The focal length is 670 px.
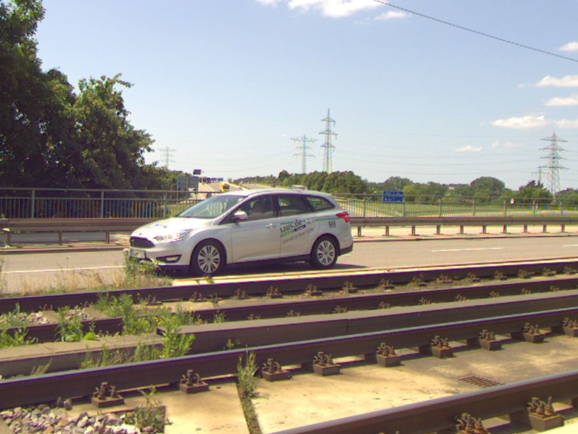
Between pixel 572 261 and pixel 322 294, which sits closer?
pixel 322 294

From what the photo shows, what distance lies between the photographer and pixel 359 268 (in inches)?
439

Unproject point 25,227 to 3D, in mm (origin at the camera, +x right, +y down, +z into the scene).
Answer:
(-6404, 267, 15508)

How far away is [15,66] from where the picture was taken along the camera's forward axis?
1957 cm

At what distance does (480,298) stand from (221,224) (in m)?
4.77

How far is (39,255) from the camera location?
45.4 ft

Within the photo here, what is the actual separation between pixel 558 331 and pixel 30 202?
65.6 feet

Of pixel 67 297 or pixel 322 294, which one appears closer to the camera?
pixel 67 297

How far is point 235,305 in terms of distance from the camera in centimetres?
698

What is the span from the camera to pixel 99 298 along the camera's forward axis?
7497 millimetres

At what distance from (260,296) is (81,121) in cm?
1717

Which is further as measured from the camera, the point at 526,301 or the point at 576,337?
the point at 526,301

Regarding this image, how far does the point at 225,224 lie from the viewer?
11.7m

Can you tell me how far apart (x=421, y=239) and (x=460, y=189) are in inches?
474

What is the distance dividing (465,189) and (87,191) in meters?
17.7

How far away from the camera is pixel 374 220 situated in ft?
45.7

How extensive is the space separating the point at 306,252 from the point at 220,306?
4.95 meters

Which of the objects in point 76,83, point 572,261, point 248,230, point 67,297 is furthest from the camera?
point 76,83

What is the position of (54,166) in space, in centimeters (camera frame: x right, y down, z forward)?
(-870, -177, 2376)

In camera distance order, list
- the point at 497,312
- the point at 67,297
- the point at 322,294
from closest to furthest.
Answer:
the point at 67,297 < the point at 497,312 < the point at 322,294

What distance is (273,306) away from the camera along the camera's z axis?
736cm

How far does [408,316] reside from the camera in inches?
294

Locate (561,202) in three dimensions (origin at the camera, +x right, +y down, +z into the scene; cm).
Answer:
(1376, -84, 3781)
